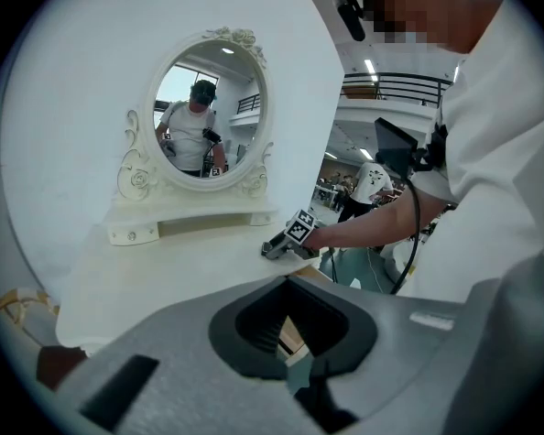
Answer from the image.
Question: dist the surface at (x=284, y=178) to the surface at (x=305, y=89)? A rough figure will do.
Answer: Close to 66 cm.

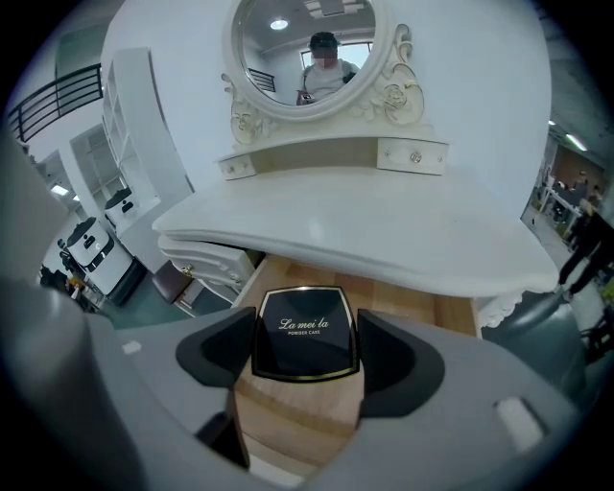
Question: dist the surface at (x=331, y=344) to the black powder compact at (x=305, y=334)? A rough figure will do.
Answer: Close to 2 cm.

